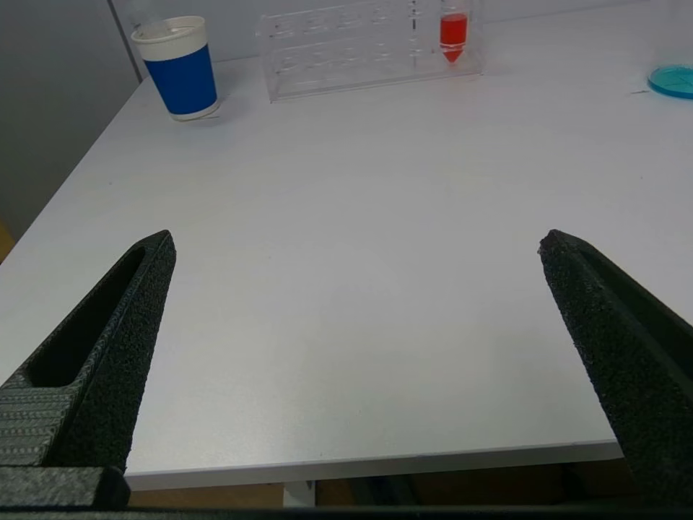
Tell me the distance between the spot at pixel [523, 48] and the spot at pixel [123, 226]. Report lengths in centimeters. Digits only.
49.6
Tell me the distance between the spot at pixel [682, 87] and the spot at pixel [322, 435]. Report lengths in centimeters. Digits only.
43.9
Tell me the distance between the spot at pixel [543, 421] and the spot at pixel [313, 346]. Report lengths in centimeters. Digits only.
12.2
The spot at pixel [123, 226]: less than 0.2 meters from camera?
no
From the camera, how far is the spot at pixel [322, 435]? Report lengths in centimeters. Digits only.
22.5
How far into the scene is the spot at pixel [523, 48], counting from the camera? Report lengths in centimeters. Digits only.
56.7
